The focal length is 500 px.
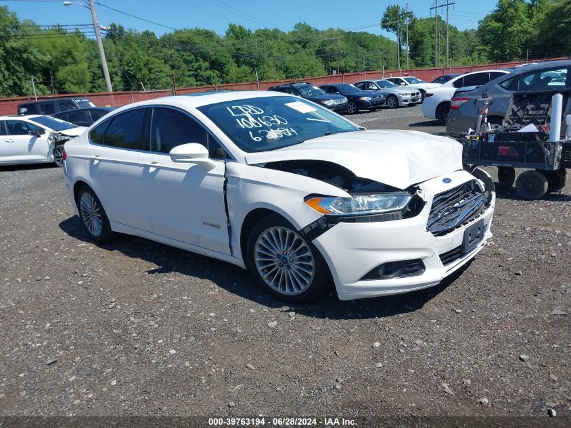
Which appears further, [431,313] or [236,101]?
[236,101]

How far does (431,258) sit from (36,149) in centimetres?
1284

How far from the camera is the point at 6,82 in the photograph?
58.1 m

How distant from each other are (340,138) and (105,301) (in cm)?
253

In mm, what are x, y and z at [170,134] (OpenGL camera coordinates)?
(-1110, 768, -4813)

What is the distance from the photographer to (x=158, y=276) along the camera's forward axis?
490 cm

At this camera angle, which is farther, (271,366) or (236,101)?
(236,101)

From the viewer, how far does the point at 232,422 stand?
9.11 feet

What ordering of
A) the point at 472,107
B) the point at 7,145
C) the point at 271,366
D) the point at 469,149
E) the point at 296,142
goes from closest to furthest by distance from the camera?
the point at 271,366
the point at 296,142
the point at 469,149
the point at 472,107
the point at 7,145

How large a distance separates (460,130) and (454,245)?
7695mm

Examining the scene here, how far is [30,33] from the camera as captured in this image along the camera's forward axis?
222 feet

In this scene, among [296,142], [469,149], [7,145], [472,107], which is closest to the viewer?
[296,142]

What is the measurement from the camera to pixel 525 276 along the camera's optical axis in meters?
4.24

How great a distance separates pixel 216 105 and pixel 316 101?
58.5 ft

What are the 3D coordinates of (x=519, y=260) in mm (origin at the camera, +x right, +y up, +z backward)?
(2150, -428, -4585)

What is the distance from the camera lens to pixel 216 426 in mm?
2762

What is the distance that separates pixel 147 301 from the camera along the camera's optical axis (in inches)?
171

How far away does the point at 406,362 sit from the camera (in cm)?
318

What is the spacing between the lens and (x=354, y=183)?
12.1 feet

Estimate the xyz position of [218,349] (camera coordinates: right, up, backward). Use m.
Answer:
(-0.47, -0.95, -3.51)

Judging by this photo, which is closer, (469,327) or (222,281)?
(469,327)

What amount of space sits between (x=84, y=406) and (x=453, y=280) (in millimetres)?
2980

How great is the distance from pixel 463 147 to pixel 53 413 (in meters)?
6.06
